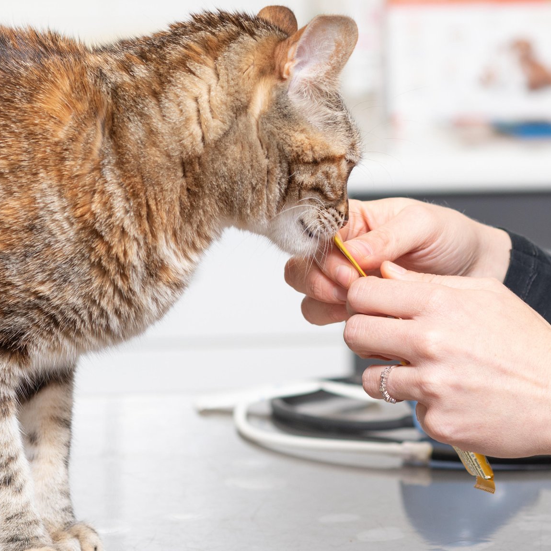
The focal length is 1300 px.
Where along the depth axis is the yellow food sachet at column 468, row 459, counting from the camera (meters)? Reply in plain English.
=> Approximately 0.620m.
distance from camera to pixel column 17, row 317 (meters)? Reply in plain English.
=> The camera is 0.621m from pixel column 17, row 317.
So is pixel column 321, row 196 further from the camera than 0.34m, would you say?
=> Yep
In this picture, how far from the camera is pixel column 258, row 82 (meters)? Reply in plain English.
=> Maybe 0.663m.
From where this photo was taken, how far away is pixel column 289, row 85 (meters)? Reply in plain English.
=> About 0.660m.
how far is the yellow food sachet at column 468, row 459 from pixel column 289, row 85 in real life
I need it in meters. Reply in plain English.
=> Roughly 0.205m in a straight line.
Between pixel column 17, row 317 and pixel column 258, row 82, how far is it (meters)? Reply in plain English.
=> My estimate is 0.172m.
